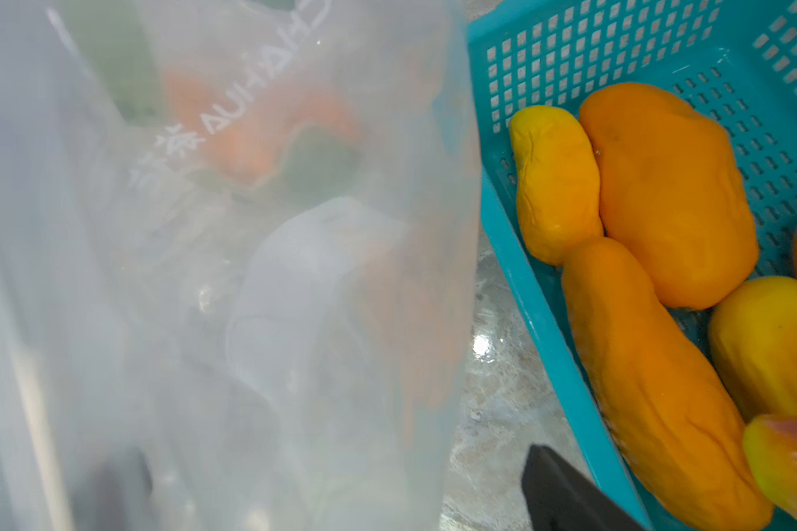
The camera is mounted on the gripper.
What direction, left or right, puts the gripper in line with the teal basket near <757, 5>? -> Right.
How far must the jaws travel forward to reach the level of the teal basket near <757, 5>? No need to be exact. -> 26 cm.
